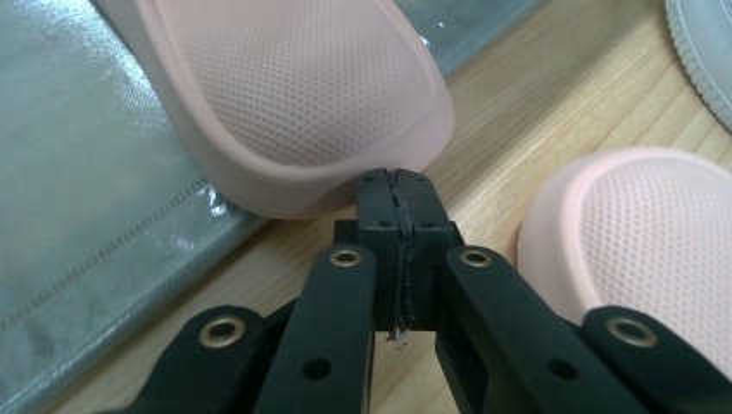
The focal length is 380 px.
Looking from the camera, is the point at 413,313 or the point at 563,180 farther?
the point at 563,180

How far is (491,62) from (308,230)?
0.12 metres

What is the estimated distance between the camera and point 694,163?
0.12 meters

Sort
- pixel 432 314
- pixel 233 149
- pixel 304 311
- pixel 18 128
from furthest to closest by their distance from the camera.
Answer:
pixel 18 128 → pixel 233 149 → pixel 432 314 → pixel 304 311

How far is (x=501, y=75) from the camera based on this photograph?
17.1 cm

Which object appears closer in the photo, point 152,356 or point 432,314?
point 432,314

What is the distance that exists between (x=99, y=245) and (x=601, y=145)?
197 millimetres

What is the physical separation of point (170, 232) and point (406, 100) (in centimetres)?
9.3

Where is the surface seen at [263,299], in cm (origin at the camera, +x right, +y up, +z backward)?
(-3.4, -3.1, -12.4)

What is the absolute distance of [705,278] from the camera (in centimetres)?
10.5

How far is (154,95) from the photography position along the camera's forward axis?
154mm

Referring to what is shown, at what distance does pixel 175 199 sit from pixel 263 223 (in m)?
0.03

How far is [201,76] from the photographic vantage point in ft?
0.39

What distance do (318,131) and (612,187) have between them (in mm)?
92

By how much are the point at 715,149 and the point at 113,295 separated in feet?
0.79

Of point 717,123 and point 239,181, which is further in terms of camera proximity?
point 717,123

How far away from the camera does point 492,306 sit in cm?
6.2

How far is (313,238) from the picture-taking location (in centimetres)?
13.4

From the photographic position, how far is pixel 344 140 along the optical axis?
4.50 inches

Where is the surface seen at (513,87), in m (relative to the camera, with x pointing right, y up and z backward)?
(0.067, 0.054, -0.169)

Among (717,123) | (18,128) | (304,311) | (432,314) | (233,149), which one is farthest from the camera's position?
(717,123)

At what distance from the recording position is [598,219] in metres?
0.11

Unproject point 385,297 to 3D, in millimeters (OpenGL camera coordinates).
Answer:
(4, -20, -82)
